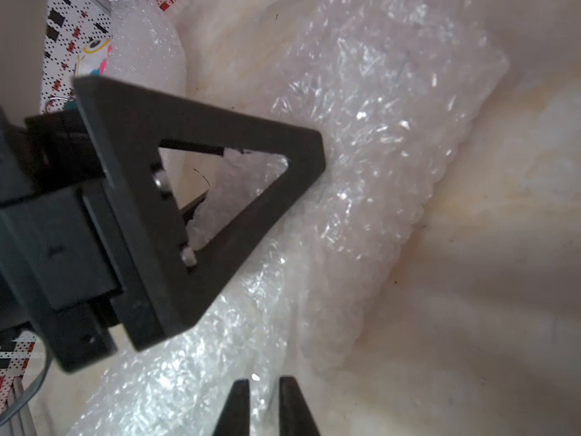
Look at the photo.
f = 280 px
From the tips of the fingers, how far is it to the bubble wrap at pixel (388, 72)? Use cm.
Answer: Roughly 12.1 cm.
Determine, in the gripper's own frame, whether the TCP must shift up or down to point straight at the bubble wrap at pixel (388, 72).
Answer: Up.
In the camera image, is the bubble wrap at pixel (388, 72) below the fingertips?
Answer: No.
